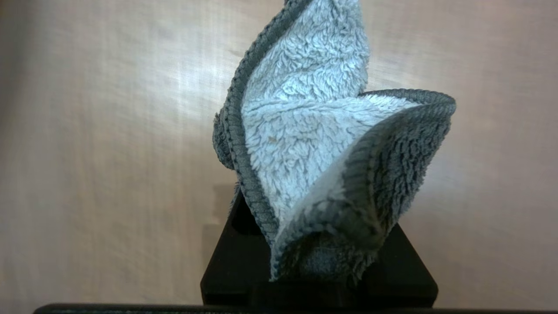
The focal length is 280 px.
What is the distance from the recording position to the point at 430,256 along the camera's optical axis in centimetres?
19.8

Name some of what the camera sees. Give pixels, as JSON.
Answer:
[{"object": "cloth", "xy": [322, 152]}]

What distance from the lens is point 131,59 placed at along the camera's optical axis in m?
0.20

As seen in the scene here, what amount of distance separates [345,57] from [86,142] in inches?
7.50

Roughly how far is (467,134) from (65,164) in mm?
287

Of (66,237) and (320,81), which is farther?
(66,237)

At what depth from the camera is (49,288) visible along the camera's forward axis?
8.35 inches

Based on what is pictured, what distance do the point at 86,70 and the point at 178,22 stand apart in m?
0.07

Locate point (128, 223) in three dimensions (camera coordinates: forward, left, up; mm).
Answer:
(208, 111, -46)

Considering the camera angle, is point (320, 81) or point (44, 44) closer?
point (320, 81)

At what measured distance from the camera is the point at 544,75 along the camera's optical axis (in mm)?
186

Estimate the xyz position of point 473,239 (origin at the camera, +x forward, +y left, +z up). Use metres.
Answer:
(0.196, -0.136, -0.056)

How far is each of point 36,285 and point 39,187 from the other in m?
0.07

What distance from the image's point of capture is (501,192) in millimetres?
192

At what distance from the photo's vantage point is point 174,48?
7.77 inches

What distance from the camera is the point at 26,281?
212 mm

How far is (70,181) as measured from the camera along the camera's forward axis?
0.677 feet
